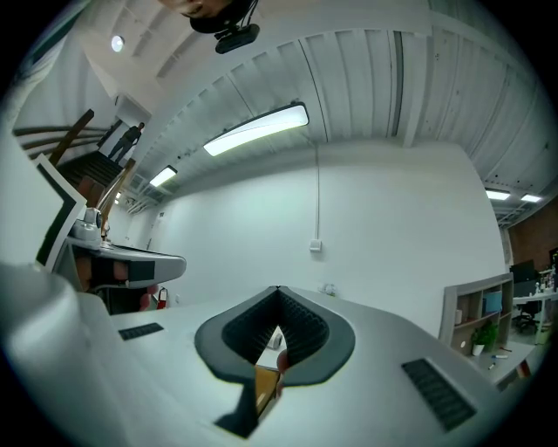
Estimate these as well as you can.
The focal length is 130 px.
- Where along the depth axis is the spot at <194, 111>, counting from the camera?
Options: 583 mm | 291 mm | 1165 mm | 146 mm
- 1165 mm
- Say the depth of the spot at <323, 135>.
Options: 928 mm | 1364 mm
- 1364 mm
- Give the depth of the spot at <372, 301> relative to the camera.
Options: 328 mm | 696 mm | 155 mm
- 696 mm
- What's the camera's distance to the spot at <164, 215>?
Options: 5731 mm | 2661 mm | 12346 mm
- 2661 mm
